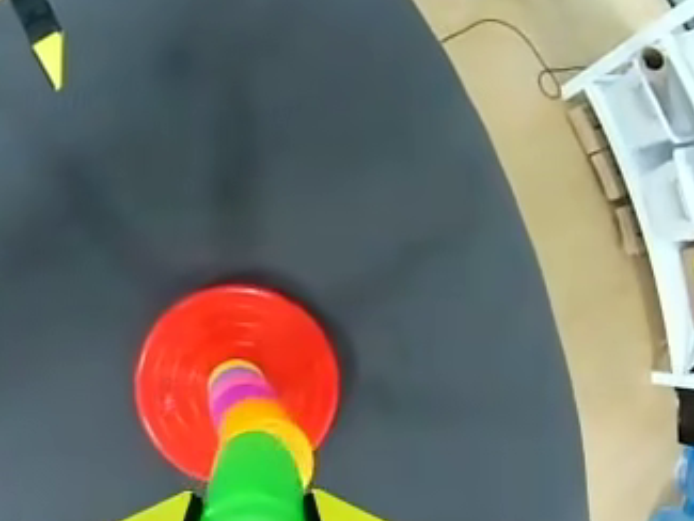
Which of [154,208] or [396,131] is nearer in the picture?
[154,208]

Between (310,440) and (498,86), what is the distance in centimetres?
141.9

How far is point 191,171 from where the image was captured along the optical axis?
386 mm

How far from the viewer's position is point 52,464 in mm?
311

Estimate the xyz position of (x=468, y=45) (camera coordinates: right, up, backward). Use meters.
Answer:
(0.445, 0.755, -1.416)

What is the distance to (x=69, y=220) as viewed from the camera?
35.1cm

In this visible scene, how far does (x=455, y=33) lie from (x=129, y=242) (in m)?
1.438

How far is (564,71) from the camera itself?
1518 mm

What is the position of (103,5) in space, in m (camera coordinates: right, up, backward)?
(-0.248, 0.299, -0.391)

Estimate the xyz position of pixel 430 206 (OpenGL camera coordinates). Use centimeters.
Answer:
(8.2, 5.4, -43.6)

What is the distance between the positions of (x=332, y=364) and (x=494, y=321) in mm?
177

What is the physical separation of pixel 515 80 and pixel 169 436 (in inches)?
61.55

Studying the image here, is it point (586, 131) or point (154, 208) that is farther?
point (586, 131)

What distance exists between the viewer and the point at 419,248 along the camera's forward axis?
0.426 metres

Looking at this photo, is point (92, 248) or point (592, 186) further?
point (592, 186)

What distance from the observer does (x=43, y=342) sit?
329 mm

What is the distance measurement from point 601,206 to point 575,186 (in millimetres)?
135

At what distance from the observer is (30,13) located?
7.71 inches

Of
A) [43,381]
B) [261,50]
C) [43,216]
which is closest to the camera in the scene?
[43,381]

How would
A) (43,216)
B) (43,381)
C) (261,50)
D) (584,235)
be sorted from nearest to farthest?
(43,381)
(43,216)
(261,50)
(584,235)

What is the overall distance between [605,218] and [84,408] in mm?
1649

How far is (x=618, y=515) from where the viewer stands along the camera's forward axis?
52.45 inches

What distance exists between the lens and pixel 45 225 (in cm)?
34.5
